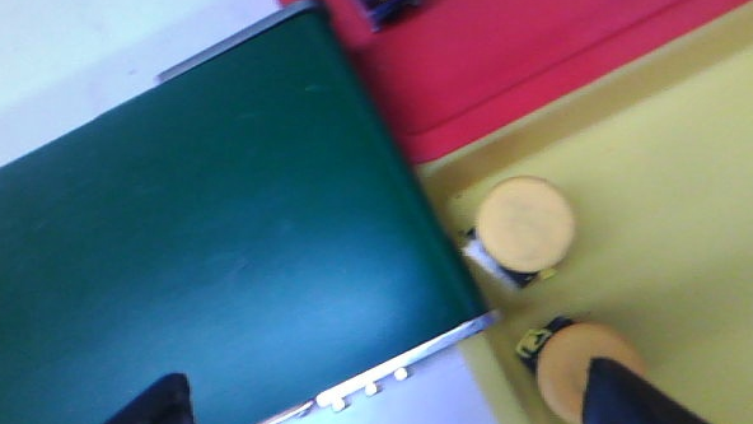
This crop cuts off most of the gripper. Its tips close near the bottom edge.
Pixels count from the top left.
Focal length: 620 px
The yellow tray at pixel column 668, row 153 — how much sideways and how much up or down to line up?
138 mm right, 2 mm up
sideways move needed to align with the red tray at pixel column 511, row 29?
63 mm right
In gripper-forward terms, how far away is the red tray at pixel column 511, row 29 from the tips?
255 mm
Moving forward 170 mm along where it's aimed, does the hand stay short of the yellow tray at pixel column 668, row 153?
yes
Operator here: in the gripper camera, should I jog up or down to aim at the red tray at pixel column 511, row 29?
up
